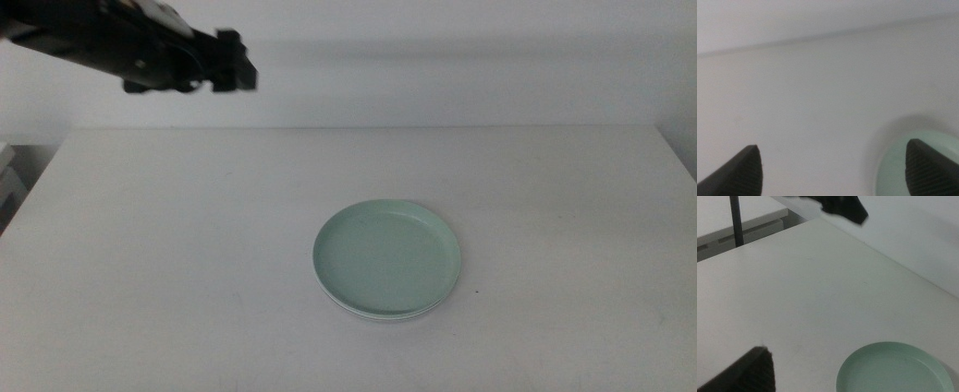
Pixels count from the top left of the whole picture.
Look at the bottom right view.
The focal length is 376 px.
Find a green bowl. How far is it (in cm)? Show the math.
Pixel: (896, 381)
Edge pixels: (836, 381), (951, 381)
Apparent size = 951 - 836 = 115 px
Physical size ≈ 18.2 cm
Depth = focal length * physical size / apparent size = 376 * 18.2 / 115 = 59.5 cm
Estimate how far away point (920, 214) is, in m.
0.778
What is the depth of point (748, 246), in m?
0.905
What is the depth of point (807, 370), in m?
0.616
